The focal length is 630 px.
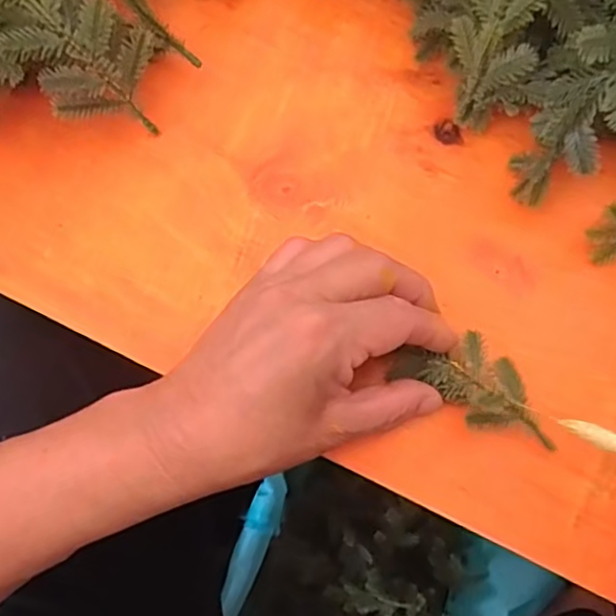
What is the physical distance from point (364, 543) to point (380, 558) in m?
0.021

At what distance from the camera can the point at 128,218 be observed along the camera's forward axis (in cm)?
32.9

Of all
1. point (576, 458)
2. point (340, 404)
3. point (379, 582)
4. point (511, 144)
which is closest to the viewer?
point (340, 404)

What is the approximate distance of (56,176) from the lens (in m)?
0.336

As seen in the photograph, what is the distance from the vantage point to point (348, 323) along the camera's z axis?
246 millimetres

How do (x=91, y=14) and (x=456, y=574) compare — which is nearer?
(x=91, y=14)

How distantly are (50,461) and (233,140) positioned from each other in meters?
0.187

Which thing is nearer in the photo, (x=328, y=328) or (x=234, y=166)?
(x=328, y=328)

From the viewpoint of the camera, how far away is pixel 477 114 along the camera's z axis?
32.8 centimetres

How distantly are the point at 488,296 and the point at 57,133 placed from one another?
246 mm

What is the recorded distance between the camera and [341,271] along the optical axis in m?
0.267

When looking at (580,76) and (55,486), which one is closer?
(55,486)

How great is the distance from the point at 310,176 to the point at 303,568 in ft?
1.563

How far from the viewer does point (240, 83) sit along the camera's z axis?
13.74 inches

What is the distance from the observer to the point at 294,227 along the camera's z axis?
0.327 m

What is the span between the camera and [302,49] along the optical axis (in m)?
0.354

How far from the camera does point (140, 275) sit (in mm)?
321

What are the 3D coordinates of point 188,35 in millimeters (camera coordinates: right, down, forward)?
(-68, -155, 355)

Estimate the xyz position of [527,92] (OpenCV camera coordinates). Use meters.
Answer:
(0.109, -0.107, 0.312)

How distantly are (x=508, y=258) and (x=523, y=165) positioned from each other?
0.164ft

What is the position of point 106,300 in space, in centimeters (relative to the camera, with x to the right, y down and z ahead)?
(-10.3, -0.4, 31.9)

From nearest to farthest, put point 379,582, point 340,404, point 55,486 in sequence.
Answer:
point 55,486, point 340,404, point 379,582

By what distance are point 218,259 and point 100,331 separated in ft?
0.228
